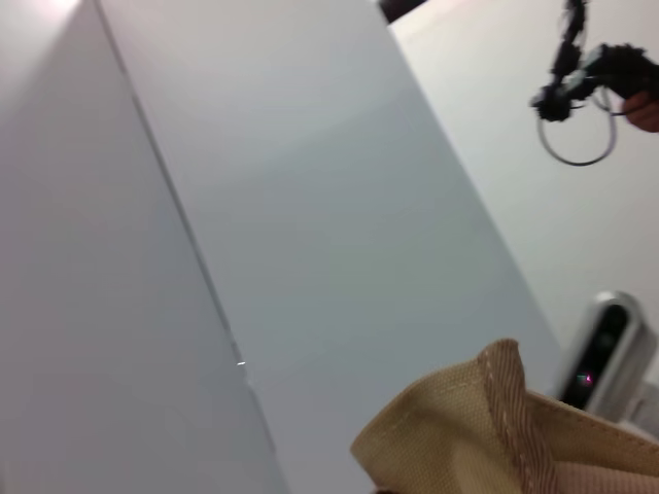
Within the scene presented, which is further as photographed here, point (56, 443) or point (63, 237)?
point (63, 237)

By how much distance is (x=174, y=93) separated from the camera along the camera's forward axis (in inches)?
36.70

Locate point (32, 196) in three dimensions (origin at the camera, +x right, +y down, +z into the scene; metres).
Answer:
(-0.305, -0.056, 0.666)

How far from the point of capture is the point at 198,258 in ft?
2.938

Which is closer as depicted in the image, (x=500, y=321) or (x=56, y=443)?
(x=56, y=443)

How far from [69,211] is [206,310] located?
24.0 cm

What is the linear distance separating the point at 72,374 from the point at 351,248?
37.6 centimetres

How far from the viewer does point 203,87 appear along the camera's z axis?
0.919 m

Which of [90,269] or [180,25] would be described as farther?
[180,25]

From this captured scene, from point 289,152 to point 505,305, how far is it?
1.149 ft

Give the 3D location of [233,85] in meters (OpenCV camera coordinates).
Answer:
(-0.128, -0.236, 0.905)

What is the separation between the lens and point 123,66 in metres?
0.964

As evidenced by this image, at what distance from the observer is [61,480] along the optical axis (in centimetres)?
53.4

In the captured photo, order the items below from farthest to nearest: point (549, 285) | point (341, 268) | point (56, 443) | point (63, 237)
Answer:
point (549, 285)
point (341, 268)
point (63, 237)
point (56, 443)

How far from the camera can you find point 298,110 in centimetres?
87.0

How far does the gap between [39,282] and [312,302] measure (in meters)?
0.344

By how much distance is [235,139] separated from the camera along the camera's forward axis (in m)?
0.896

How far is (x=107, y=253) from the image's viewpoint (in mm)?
734

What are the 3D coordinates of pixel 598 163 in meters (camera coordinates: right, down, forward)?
(0.698, -0.219, 1.601)

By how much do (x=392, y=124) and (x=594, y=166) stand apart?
3.198ft

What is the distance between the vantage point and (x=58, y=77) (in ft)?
2.676

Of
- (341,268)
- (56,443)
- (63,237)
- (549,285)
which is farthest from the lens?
(549,285)

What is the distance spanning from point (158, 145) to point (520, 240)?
3.427ft
